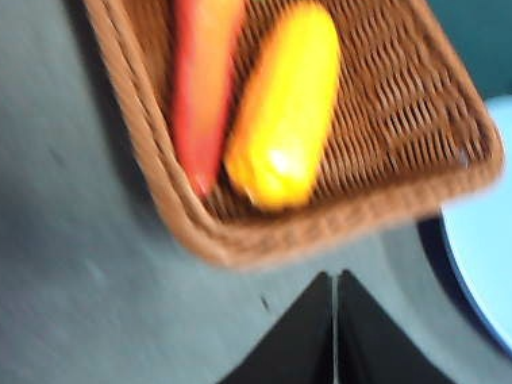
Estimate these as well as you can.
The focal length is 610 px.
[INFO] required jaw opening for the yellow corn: 5 centimeters
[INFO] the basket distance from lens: 37 centimeters
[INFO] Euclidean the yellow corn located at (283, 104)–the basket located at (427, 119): 10 centimeters
